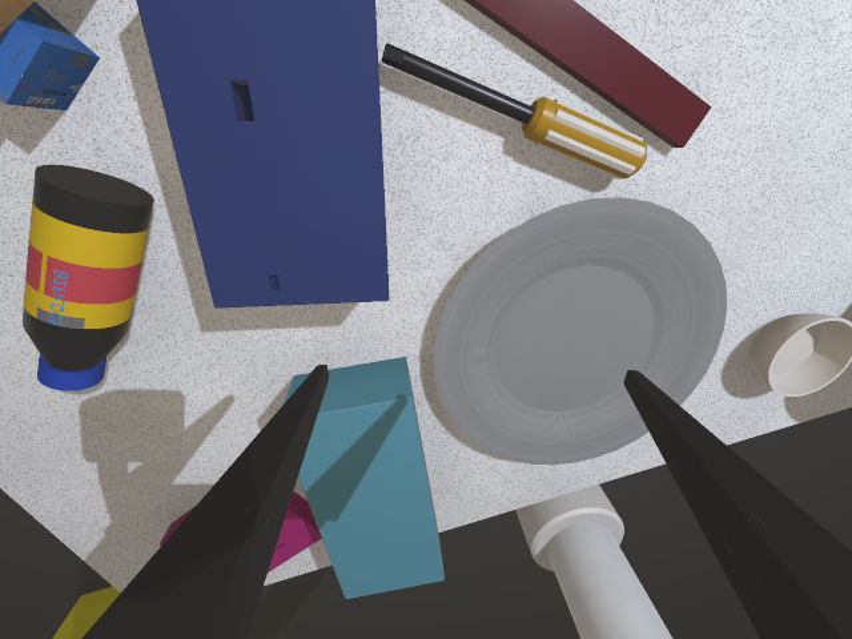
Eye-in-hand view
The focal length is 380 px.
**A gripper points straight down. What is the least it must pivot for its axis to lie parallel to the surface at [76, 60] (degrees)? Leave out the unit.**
0

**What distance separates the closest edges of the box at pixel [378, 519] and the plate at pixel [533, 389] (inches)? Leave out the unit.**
0.7

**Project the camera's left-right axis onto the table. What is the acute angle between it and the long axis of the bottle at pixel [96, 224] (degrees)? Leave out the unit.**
65

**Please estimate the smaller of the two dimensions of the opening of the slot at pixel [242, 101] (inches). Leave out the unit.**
0.3

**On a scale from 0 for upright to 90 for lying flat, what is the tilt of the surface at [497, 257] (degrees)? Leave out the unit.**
79

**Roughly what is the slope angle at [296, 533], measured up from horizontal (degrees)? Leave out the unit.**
0

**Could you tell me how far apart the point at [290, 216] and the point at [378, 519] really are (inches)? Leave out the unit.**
8.5

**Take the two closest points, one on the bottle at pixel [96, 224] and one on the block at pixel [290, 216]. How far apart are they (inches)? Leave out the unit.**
1.4

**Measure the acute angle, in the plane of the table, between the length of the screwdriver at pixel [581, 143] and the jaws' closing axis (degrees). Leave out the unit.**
19

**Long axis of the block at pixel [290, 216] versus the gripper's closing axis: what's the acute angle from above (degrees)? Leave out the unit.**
89

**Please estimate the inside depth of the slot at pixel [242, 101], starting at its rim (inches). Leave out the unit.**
0.5

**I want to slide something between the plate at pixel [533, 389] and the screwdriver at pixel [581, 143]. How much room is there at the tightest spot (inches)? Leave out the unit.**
0.4

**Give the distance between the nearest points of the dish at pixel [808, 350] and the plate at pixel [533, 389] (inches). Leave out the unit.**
1.4

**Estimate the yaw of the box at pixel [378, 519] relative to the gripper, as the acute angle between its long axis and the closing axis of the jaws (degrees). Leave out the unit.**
82

